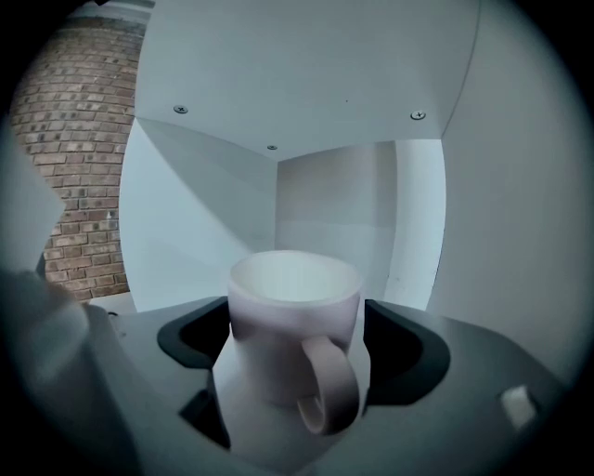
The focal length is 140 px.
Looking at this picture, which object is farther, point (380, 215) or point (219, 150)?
point (380, 215)

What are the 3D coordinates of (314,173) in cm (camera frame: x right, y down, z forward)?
(3.8, -13.9, 30.4)

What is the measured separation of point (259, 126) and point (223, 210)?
0.387ft

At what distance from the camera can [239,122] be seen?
0.13m

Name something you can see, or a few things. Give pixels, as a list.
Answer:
- white cup [291,288]

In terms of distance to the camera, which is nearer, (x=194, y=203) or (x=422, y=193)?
(x=194, y=203)

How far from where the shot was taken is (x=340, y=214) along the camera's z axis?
0.28 m

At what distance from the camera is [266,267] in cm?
11.0

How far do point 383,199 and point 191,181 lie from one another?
30.0 cm

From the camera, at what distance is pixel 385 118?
0.349 ft

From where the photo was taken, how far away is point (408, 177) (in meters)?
0.19

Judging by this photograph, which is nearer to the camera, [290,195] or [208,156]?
[208,156]

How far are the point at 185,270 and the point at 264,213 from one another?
0.15 meters

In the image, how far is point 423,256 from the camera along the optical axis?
184 millimetres

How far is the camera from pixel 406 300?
0.21 meters

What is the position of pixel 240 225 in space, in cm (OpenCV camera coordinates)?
(-8.7, -1.4, 20.6)

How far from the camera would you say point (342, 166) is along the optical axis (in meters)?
0.27

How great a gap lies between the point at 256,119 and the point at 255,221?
14.9cm
